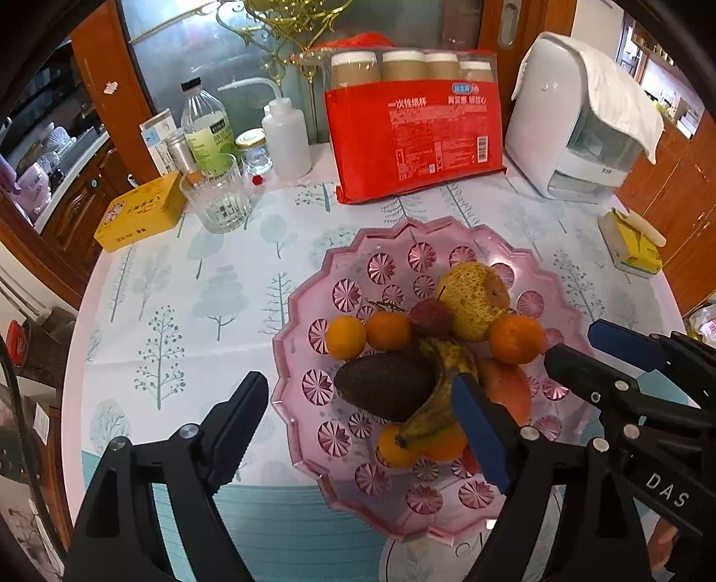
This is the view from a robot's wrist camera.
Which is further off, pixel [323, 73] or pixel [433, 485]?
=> Pixel [323, 73].
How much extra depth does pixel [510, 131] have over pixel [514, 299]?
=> ~130 mm.
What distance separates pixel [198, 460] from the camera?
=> ~64 mm.
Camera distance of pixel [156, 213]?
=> ~327 mm.
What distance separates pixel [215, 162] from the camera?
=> ~346 mm.
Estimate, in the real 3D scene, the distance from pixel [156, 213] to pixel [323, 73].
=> ~314 mm.
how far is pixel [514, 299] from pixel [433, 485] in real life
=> ~191 mm.
